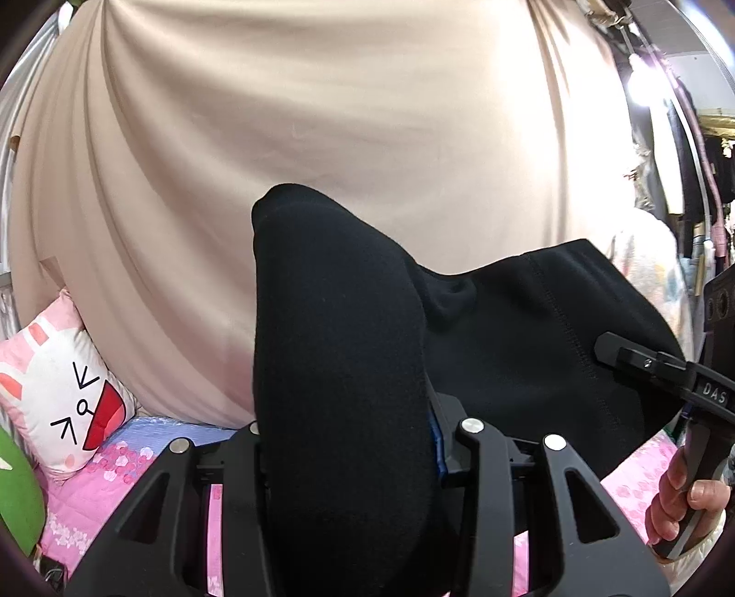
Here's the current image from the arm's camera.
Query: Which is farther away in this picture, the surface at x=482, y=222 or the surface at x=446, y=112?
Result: the surface at x=482, y=222
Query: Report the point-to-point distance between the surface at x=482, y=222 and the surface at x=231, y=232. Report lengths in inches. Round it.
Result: About 15 inches.
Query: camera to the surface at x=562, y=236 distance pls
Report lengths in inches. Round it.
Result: 19 inches from the camera.
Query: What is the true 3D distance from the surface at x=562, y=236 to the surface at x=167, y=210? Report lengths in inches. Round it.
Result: Looks like 28 inches.
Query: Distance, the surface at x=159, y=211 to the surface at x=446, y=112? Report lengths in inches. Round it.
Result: Straight line: 17 inches.
